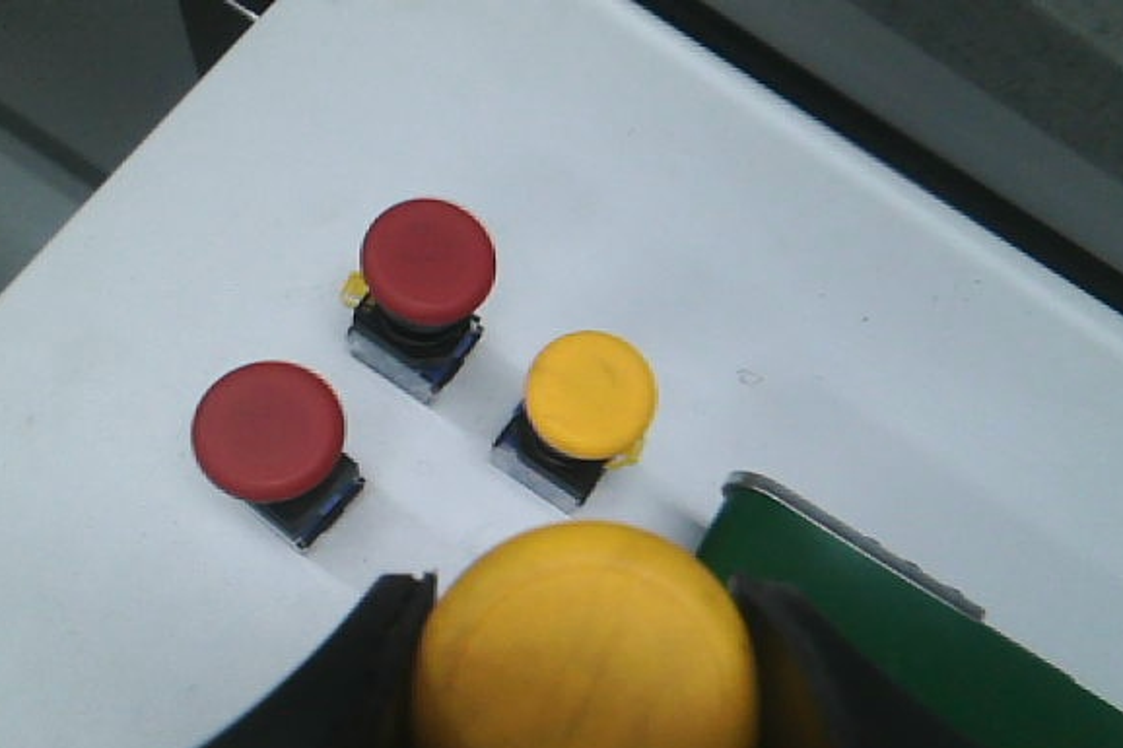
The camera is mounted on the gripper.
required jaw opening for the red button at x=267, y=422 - 3.7 cm
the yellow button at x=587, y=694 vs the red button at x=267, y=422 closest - the yellow button
